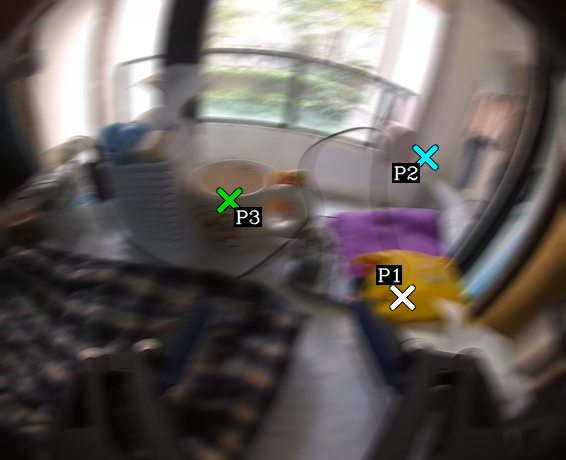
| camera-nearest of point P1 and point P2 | Point P1. |
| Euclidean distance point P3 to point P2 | 6.6 ft. |
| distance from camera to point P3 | 0.7 ft. |
